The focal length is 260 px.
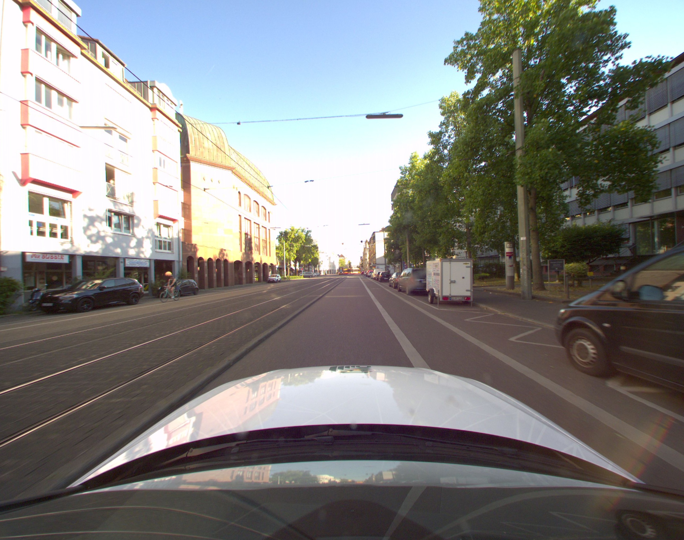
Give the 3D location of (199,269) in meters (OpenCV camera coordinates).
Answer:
(-18.41, 0.15, 32.10)

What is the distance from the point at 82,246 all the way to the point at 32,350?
14623 mm

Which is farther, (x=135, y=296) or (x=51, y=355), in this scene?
(x=135, y=296)

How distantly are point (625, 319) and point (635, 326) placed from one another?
13 cm

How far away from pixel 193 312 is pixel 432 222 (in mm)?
24080

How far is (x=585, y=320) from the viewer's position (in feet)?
12.2

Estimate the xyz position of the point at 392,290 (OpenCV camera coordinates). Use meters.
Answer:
(3.64, 1.74, 20.36)

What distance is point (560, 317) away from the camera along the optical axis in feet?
13.7

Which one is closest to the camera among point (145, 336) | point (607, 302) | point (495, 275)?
point (607, 302)

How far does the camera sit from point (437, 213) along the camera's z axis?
22524 mm

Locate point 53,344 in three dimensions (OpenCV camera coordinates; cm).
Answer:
(-672, 173, 587)

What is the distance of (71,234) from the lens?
15435 millimetres

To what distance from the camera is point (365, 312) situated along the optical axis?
951cm

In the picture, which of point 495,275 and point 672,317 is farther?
point 495,275

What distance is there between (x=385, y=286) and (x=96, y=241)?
22.3 meters

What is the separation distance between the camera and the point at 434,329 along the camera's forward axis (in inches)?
256

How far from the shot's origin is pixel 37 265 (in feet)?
52.8

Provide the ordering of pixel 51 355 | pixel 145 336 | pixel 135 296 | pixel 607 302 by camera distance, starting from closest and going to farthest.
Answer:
pixel 607 302 < pixel 51 355 < pixel 145 336 < pixel 135 296

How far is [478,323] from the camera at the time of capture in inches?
288

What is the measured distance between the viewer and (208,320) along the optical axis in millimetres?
8224

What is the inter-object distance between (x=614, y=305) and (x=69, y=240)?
81.1 ft

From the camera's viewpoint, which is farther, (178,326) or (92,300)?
(92,300)

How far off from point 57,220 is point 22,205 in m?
1.82
